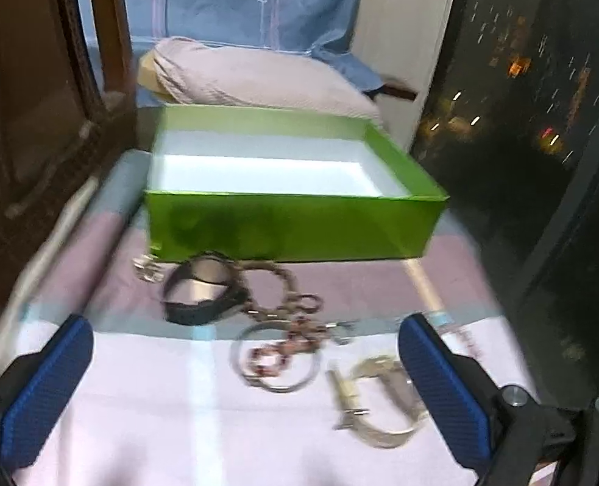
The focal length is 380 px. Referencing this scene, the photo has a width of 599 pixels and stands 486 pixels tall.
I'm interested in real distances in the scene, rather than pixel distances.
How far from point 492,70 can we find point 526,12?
23.2 centimetres

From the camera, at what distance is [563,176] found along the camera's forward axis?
29.08 inches

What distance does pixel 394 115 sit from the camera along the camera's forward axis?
128.4 centimetres

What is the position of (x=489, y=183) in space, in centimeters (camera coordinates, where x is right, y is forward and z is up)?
(58.4, 102.9, 16.7)

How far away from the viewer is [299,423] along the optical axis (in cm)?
21.9

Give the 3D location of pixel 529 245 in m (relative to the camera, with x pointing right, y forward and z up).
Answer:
(0.612, 0.853, -0.020)

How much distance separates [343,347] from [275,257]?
102 mm

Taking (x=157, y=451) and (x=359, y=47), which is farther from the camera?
(x=359, y=47)

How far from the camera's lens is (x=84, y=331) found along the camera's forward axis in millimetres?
97

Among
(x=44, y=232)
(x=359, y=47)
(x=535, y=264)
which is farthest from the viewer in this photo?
(x=359, y=47)

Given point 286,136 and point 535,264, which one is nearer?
point 286,136

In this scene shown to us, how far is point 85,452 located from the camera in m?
0.164

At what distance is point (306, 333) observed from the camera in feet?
0.894

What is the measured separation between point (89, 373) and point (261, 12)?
1.062 m

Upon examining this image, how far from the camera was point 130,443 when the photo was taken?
7.03 inches

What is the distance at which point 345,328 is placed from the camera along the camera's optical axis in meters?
0.291

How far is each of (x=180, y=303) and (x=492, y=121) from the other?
108.7cm

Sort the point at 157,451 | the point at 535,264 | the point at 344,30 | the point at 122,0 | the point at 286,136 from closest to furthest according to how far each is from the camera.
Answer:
the point at 157,451 < the point at 122,0 < the point at 286,136 < the point at 535,264 < the point at 344,30

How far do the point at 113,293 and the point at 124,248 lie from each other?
5.3cm

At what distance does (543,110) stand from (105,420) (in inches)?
42.35

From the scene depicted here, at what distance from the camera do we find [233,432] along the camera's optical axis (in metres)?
0.204

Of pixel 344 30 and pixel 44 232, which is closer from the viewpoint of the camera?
pixel 44 232

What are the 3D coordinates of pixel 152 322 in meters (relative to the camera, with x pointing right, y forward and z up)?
(-0.105, 0.253, -0.060)
